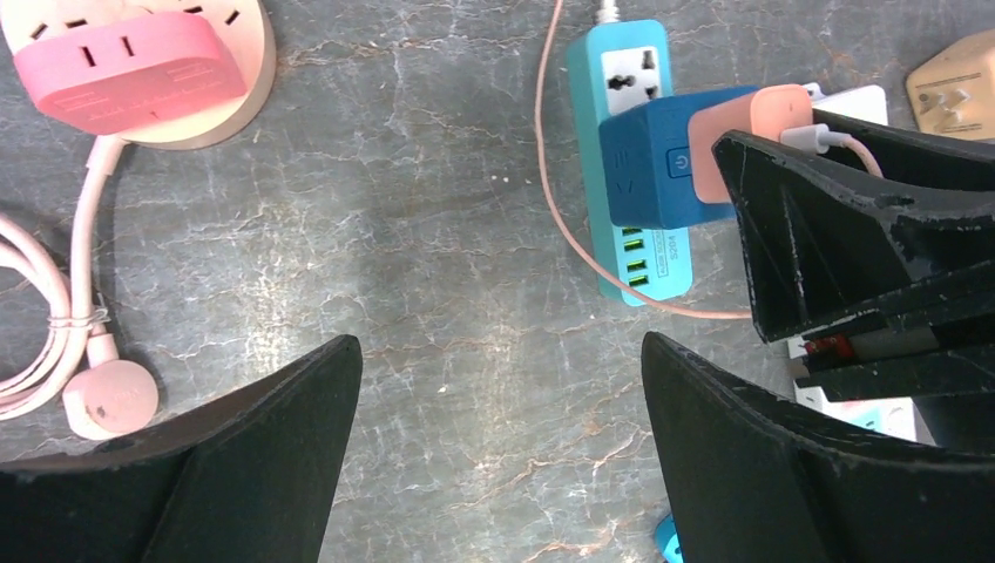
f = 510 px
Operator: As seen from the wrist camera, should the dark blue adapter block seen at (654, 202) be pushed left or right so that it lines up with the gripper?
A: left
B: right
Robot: A: left
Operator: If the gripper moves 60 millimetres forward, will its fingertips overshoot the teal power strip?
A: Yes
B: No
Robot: B: No
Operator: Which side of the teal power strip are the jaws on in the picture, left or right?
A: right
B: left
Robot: B: left
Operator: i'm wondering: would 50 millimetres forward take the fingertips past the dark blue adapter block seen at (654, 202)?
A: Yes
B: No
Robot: B: No
